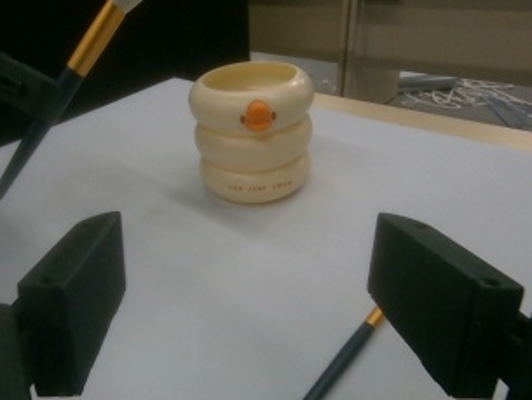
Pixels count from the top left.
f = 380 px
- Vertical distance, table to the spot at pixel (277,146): 6cm
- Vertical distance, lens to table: 20cm
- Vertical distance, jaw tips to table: 12cm
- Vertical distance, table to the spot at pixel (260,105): 9cm
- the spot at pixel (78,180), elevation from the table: 0cm
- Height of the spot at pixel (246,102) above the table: 9cm
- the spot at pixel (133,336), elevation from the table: 0cm
